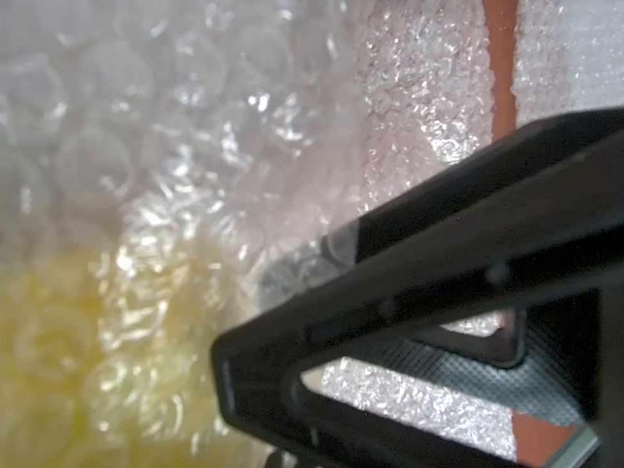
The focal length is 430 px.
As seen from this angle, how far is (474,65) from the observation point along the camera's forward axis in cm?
21.5

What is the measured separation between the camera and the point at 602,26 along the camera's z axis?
27.5 cm

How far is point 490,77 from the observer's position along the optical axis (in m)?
0.223

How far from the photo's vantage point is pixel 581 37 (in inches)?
10.43

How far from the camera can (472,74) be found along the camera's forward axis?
21.5 cm
